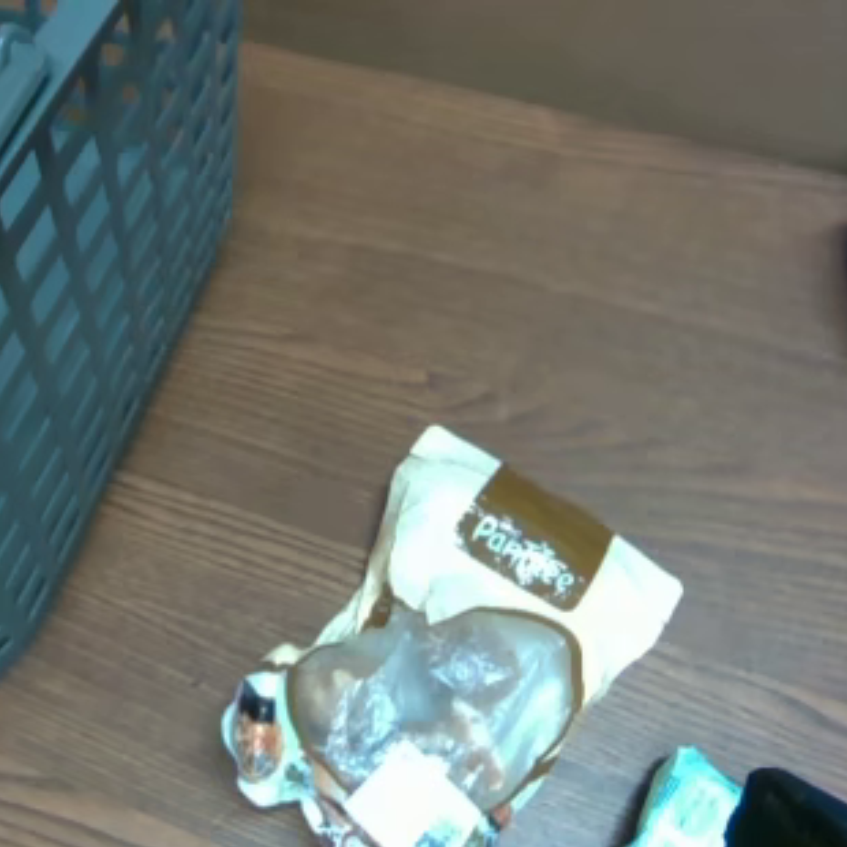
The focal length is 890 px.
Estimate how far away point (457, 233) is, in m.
0.58
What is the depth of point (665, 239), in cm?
57.4
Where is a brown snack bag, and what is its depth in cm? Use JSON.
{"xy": [397, 725], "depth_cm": 38.9}
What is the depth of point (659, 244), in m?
0.57
